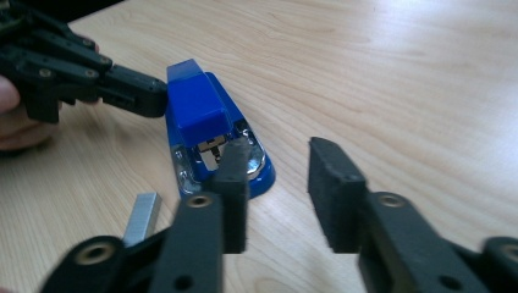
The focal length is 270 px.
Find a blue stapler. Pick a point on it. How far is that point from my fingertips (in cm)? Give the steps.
Where the fingertips would meet: pixel (279, 166), depth: about 11.2 cm
Blue stapler: pixel (205, 120), depth: about 11.8 cm
Forward = object depth - fingertip depth = 11.8 - 11.2 = 0.6 cm
Right of the fingertips: about -3.2 cm
Down from the fingertips: about -2.0 cm
Total distance = sqrt(forward^2 + right^2 + down^2) = sqrt(0.6^2 + (-3.2)^2 + (-2.0)^2) = 3.8 cm
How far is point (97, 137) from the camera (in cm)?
21.6
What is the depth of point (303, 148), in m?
0.173
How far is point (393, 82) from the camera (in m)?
0.204
